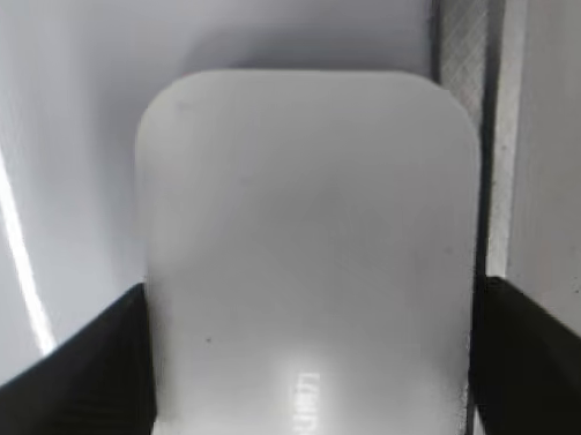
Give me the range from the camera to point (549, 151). roughly 5.3 in
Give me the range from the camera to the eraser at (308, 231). roughly 4.0 in
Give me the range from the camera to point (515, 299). roughly 4.0 in
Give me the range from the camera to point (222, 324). roughly 4.2 in
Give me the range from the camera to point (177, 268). roughly 4.1 in
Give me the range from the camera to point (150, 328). roughly 4.4 in
